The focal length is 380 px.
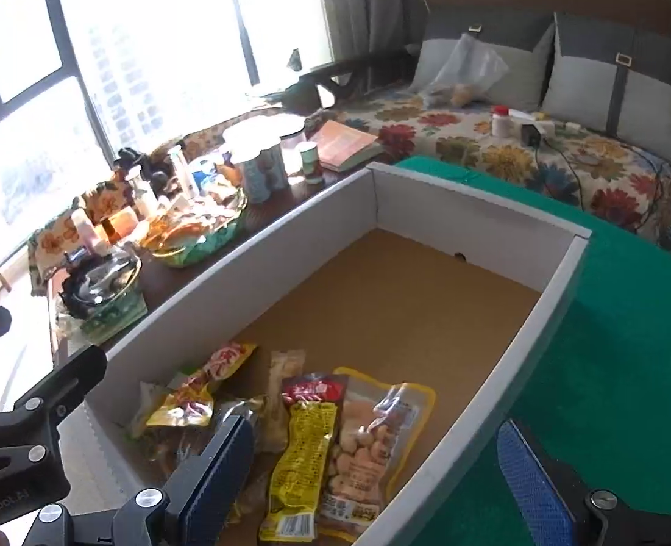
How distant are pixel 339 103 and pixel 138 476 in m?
1.52

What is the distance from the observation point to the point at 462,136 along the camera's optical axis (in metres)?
1.00

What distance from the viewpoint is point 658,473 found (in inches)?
8.16

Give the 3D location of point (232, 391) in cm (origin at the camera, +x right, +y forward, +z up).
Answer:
(-11.4, 38.2, -12.5)

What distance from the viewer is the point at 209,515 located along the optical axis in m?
0.07

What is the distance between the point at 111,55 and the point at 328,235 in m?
2.77

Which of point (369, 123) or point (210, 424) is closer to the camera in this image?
point (210, 424)

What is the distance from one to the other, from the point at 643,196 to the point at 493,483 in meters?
0.81

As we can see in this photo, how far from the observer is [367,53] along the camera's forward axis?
5.172ft

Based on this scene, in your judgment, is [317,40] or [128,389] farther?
[317,40]

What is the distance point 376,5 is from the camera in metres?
1.42

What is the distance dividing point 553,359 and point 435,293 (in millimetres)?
160

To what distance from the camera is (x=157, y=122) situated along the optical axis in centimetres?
261.9

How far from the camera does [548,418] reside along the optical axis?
287mm

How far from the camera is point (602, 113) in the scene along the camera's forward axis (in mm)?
911

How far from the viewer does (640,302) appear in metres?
0.36

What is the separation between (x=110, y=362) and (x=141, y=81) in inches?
112.62

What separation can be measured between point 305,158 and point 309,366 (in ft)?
1.99

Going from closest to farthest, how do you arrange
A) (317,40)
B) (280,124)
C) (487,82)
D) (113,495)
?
(113,495) < (280,124) < (487,82) < (317,40)

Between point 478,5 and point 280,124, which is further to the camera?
point 478,5

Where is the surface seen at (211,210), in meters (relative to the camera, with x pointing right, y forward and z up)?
(-0.250, 0.727, 0.131)

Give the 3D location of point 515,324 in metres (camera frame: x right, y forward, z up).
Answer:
(0.198, 0.379, -0.053)

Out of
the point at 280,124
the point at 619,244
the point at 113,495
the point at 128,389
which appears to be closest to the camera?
the point at 113,495
